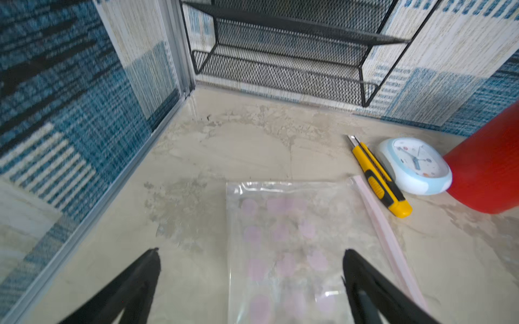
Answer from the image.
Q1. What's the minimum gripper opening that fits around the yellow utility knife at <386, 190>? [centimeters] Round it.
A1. 3 cm wide.

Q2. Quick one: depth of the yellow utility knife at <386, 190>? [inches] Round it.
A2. 11 in or so.

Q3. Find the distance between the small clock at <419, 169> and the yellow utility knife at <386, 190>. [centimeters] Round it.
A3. Somewhere around 7 cm.

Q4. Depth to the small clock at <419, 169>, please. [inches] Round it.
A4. Roughly 12 in from the viewpoint.

